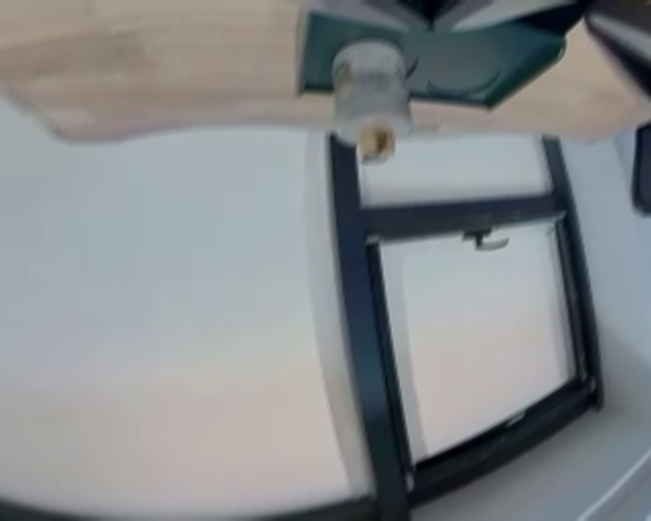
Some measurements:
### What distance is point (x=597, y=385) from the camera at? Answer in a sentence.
Point (x=597, y=385) is at a depth of 89.4 centimeters.

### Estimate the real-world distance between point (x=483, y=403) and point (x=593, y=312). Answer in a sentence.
Measured point to point, point (x=483, y=403) and point (x=593, y=312) are 55.0 centimeters apart.

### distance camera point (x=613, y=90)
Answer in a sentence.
Seen from the camera, point (x=613, y=90) lies at a depth of 34.0 centimeters.

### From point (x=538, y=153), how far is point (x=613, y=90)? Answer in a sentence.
In the real scene, point (x=538, y=153) and point (x=613, y=90) are separated by 70.4 centimeters, point to point.

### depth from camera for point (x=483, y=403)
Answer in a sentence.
The distance between the lens and point (x=483, y=403) is 91.0 centimeters.

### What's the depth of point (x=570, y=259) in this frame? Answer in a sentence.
Measured from the camera, point (x=570, y=259) is 92.4 centimeters away.

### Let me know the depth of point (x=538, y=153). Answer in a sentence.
Seen from the camera, point (x=538, y=153) lies at a depth of 96.3 centimeters.

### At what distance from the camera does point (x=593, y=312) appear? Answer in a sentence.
From the viewpoint of this photo, point (x=593, y=312) is 89.5 centimeters away.

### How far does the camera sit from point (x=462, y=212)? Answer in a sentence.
Point (x=462, y=212) is at a depth of 89.6 centimeters.

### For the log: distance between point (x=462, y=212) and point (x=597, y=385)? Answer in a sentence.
From point (x=462, y=212) to point (x=597, y=385) it is 89.9 centimeters.

